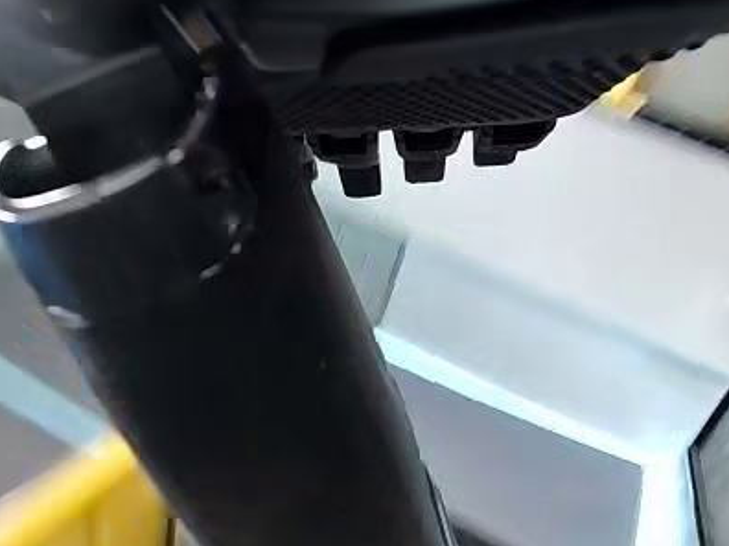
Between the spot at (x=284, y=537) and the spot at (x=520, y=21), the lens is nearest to the spot at (x=520, y=21).
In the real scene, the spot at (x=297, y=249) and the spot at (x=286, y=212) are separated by 4 mm, point to point.
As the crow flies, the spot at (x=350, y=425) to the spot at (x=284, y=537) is 21 mm.
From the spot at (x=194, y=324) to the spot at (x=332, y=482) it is 31 mm.
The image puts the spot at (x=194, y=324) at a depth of 61 mm.
